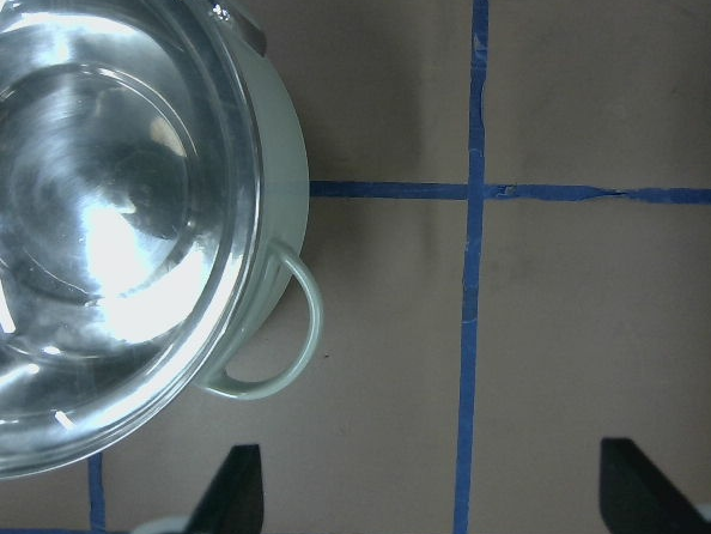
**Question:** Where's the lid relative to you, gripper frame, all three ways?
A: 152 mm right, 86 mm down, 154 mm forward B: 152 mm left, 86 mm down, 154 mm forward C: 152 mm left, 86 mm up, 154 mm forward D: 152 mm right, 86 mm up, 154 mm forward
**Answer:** C

